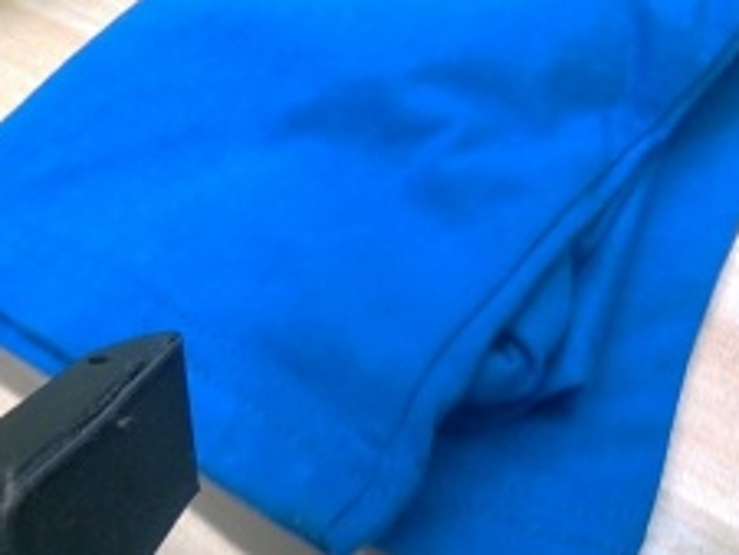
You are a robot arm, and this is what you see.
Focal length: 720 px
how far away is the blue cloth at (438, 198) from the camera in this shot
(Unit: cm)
Roughly 14.3 centimetres.
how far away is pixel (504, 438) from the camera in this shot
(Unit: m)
Its depth is about 0.125 metres.
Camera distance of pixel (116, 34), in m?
Roughly 0.190 metres from the viewpoint.
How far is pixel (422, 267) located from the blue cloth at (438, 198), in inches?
Roughly 0.7 inches.
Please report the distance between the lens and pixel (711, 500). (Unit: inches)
About 4.6 inches from the camera.
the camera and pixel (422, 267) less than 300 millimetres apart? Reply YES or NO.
YES
